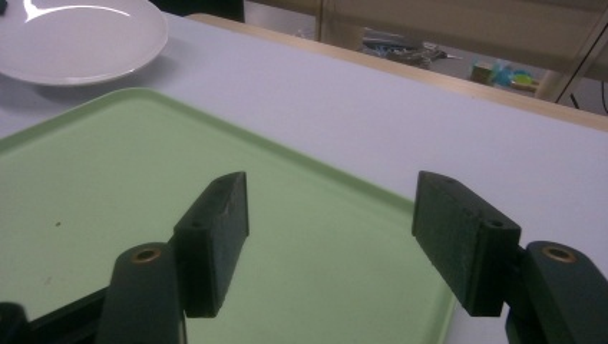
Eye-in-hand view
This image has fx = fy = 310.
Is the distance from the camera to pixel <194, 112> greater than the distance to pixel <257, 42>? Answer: no
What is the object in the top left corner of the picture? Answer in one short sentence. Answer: It is a shiny white plate.
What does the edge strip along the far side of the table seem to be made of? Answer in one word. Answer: Wood
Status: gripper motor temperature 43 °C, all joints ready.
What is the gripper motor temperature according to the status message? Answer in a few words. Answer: 43 °C
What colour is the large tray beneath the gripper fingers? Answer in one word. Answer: Green
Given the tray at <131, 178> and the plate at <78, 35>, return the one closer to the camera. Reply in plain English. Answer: Going with the tray.
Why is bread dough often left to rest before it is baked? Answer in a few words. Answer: So that it can rise
